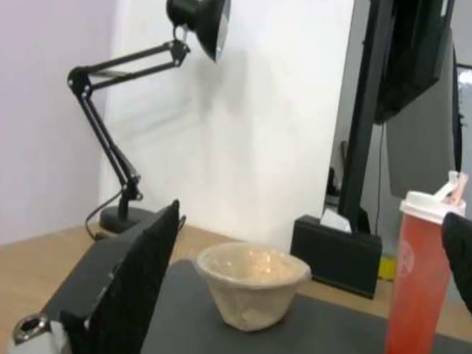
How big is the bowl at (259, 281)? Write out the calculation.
Actual size ≈ 14.3 cm
Edges: (240, 242), (279, 320)
Apparent size = √((279 - 240)² + (320 - 242)²) = 87 px
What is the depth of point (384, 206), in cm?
294.2
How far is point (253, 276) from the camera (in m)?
0.591
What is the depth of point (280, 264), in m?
0.608
